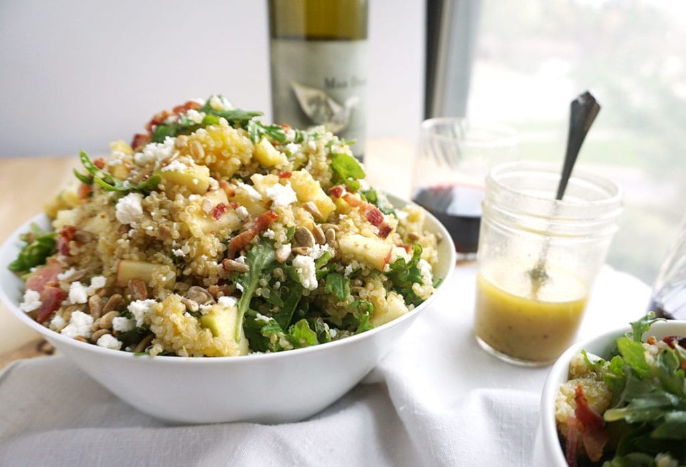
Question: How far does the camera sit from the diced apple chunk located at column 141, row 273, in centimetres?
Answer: Somewhere near 30.2 cm.

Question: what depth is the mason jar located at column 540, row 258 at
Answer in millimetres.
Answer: Estimated at 374 mm.

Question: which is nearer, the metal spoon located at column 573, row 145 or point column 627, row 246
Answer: The metal spoon located at column 573, row 145, I think.

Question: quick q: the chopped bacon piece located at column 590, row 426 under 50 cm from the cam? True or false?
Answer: true

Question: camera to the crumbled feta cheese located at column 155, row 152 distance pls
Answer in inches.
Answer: 12.9 in from the camera.

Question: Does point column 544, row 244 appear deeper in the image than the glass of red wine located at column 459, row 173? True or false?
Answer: false

